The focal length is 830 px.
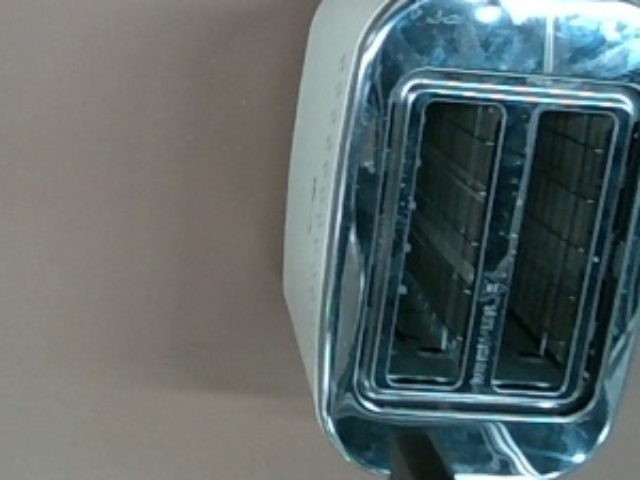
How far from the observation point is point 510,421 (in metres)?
0.427

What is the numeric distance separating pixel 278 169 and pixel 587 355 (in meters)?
0.227

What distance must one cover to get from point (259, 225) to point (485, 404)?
0.207m

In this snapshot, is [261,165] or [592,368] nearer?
[592,368]

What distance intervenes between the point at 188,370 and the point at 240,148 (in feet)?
0.543

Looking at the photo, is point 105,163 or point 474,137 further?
point 105,163

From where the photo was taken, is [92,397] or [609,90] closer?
[609,90]

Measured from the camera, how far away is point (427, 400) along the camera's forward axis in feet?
1.375

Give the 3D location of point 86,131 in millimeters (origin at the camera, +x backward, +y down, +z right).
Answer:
(-526, -71, -153)

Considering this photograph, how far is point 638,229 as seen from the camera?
0.407m

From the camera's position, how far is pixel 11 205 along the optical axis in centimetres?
53.5

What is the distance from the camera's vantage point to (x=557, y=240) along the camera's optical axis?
1.434 ft

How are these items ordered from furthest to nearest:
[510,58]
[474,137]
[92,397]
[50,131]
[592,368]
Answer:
[92,397] → [50,131] → [592,368] → [474,137] → [510,58]

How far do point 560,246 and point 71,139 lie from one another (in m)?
0.304

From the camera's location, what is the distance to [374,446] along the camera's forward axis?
42.3 centimetres

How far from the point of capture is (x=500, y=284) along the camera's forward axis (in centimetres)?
40.4

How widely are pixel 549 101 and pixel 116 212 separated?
0.971 ft

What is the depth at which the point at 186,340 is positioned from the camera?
586 millimetres

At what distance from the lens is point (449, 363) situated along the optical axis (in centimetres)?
42.4

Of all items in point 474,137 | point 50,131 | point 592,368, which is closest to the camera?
point 474,137

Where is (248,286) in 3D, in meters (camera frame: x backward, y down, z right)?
(-0.579, 0.032, -0.051)

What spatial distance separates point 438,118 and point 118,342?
29.2cm

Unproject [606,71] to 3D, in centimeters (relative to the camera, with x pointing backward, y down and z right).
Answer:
(-37.6, -7.5, 12.5)
